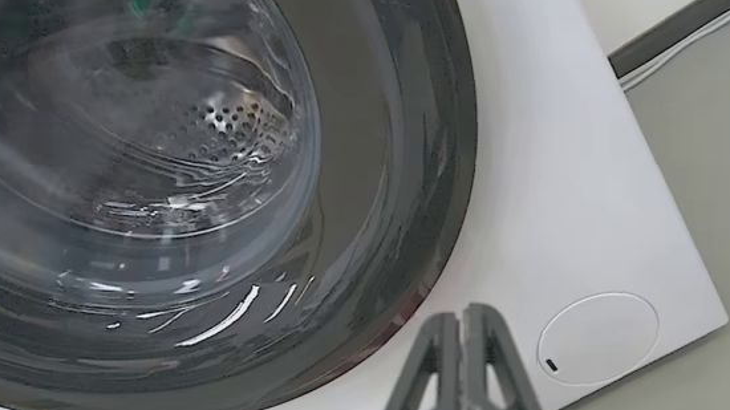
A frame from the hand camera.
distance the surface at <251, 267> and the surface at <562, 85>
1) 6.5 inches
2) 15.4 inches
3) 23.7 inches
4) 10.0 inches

4) 10.0 inches

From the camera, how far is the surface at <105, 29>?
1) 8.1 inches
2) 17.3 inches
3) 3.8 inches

2) 17.3 inches

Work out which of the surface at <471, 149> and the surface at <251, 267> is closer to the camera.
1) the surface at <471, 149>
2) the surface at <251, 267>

1) the surface at <471, 149>

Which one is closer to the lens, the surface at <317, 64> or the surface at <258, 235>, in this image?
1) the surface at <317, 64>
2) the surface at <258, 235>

1) the surface at <317, 64>

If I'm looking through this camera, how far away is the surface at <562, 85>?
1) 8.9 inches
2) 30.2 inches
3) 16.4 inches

3) 16.4 inches

